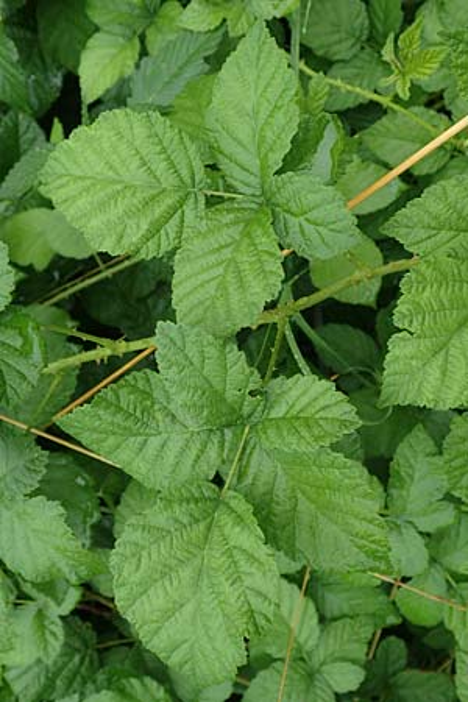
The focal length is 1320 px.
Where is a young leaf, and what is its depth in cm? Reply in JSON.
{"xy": [195, 581], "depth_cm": 52.0}
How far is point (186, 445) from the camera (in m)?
0.531
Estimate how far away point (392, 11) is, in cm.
65.5
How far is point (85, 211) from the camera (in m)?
0.525
